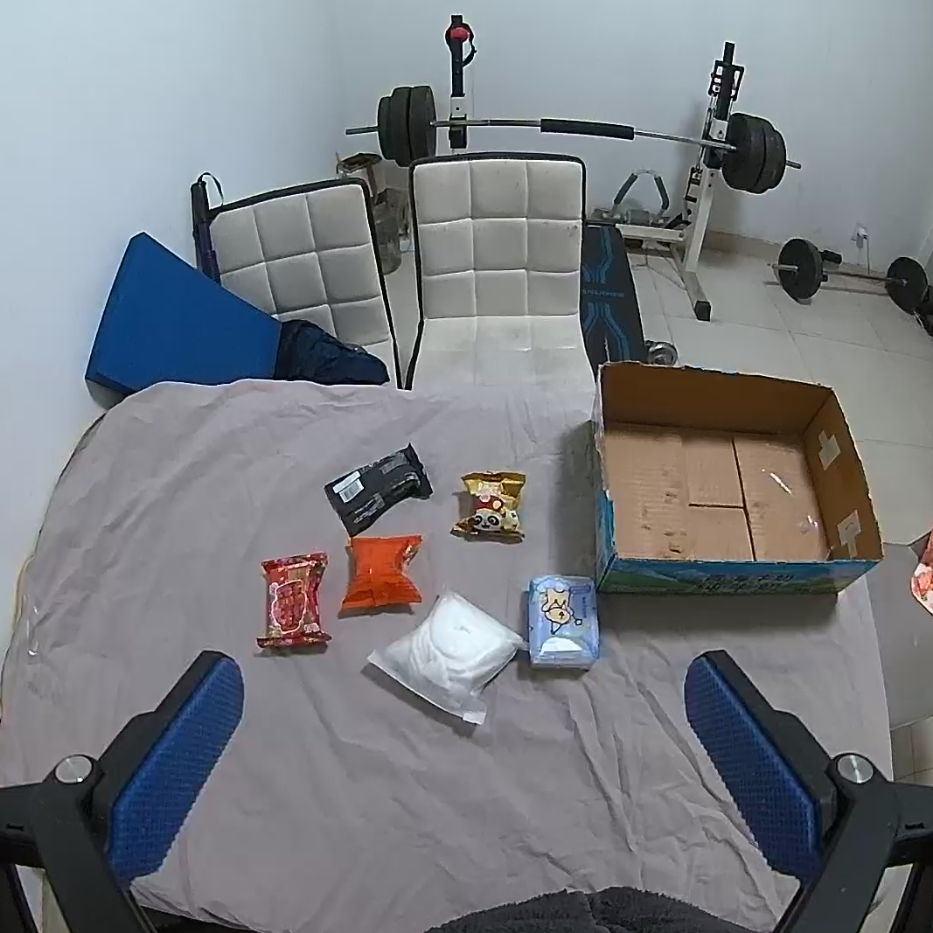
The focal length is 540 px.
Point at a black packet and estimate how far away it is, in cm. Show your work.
Location: (368, 491)
Endpoints: (337, 512), (423, 466)
Size in the image = sqrt((423 - 337)**2 + (512 - 466)**2) = 98 px
True size ~ 12.8 cm
Distance from the camera = focal length * true size / size in the image = 540 * 12.8 / 98 = 70.5 cm
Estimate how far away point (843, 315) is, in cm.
203.1
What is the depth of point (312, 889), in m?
0.45
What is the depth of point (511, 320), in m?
1.38
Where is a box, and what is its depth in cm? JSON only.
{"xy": [732, 483], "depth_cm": 68.7}
